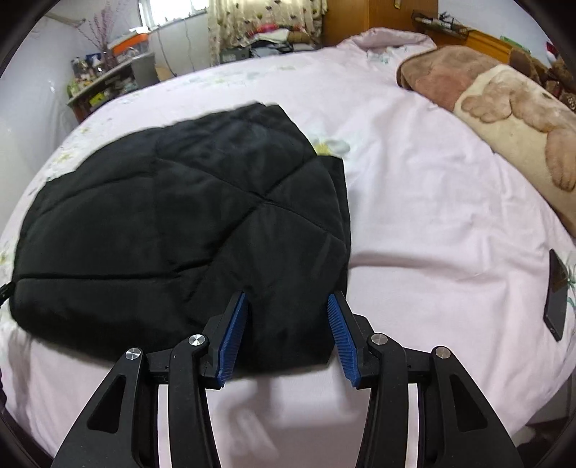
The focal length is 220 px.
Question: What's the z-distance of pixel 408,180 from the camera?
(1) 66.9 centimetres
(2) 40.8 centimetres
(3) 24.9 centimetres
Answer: 3

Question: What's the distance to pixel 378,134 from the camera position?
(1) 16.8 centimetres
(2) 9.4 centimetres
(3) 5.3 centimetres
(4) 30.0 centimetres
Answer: 4

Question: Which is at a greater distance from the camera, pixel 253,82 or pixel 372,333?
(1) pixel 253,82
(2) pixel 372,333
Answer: 1

